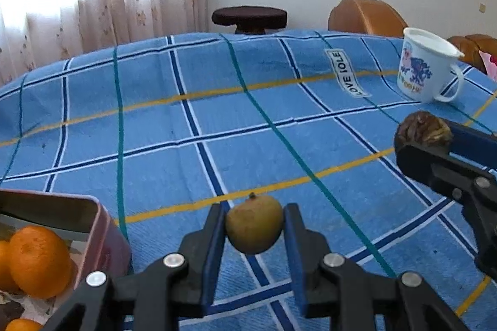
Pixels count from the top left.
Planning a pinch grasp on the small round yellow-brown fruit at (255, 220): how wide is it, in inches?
Best guess: 1.1 in.
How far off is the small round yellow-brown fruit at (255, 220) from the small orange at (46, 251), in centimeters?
My estimate is 12.6 cm.
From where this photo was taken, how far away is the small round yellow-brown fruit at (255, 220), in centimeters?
Estimated at 10.7 cm.
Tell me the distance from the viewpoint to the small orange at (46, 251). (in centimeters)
I'd say 10.5 cm.
